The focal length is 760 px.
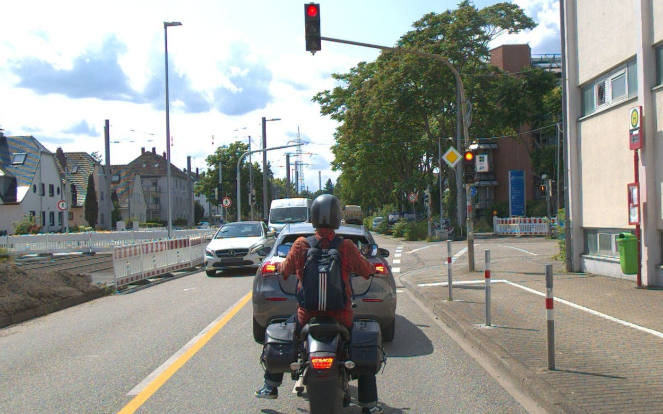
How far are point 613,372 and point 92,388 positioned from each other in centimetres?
472

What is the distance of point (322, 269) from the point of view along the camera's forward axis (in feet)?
17.3

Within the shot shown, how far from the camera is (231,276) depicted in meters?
21.2

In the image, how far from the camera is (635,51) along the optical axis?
14560mm

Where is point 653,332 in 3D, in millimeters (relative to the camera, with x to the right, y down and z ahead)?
(3787, 1413, 8823)

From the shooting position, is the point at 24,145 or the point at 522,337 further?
the point at 24,145

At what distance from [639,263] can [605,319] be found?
4.16 meters

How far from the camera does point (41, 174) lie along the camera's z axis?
78514 millimetres

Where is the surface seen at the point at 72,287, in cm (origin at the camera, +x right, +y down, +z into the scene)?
(-548, 163, 1640)

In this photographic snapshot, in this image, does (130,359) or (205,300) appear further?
(205,300)

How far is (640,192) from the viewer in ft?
45.0

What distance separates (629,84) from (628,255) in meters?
3.62

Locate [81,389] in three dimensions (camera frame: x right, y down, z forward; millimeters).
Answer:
(-2301, 1608, 7135)

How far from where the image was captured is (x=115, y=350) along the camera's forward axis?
9.23 metres

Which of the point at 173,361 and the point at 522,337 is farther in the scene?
the point at 522,337

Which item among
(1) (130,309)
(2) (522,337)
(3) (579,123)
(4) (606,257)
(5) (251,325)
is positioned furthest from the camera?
(3) (579,123)

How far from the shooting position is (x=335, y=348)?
16.9 ft

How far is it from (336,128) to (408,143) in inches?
404

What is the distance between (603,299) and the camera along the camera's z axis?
40.0 feet

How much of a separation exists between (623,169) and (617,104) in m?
1.31

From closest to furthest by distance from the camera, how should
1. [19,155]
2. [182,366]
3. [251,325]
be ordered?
[182,366], [251,325], [19,155]

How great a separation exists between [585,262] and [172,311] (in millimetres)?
9941

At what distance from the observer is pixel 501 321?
1034 cm
